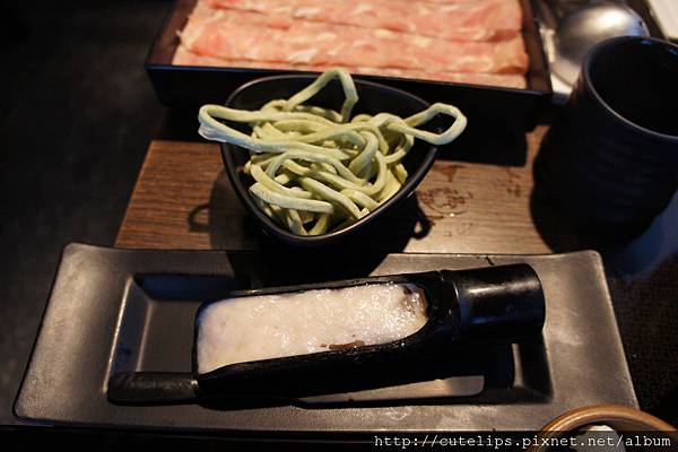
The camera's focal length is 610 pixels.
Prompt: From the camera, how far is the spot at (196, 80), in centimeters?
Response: 34.6 centimeters

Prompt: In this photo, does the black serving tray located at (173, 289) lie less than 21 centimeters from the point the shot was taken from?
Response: nope

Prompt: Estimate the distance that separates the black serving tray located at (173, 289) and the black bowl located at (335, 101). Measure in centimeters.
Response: 13.0 centimeters

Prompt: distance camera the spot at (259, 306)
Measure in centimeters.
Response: 26.4 centimeters

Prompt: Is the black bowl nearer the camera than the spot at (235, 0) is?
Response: yep

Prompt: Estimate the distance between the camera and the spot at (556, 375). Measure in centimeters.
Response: 27.3 centimeters

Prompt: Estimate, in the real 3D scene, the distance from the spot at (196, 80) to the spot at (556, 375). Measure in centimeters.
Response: 24.5 centimeters

